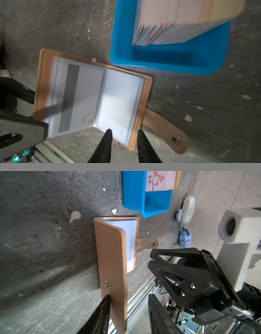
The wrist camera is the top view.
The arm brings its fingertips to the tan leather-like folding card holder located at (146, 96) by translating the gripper 3 cm right, 1 cm up and 4 cm forward.
